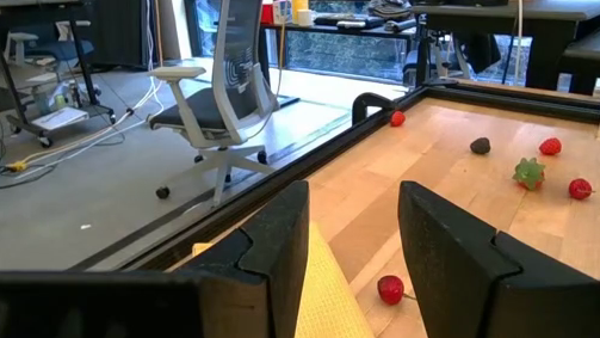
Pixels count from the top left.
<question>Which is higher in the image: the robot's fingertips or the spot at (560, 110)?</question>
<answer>the spot at (560, 110)</answer>
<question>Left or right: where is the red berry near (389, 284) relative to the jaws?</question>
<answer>right</answer>
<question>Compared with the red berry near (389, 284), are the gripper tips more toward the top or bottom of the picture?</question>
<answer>top</answer>
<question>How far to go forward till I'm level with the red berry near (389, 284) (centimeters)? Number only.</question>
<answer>15.7</answer>
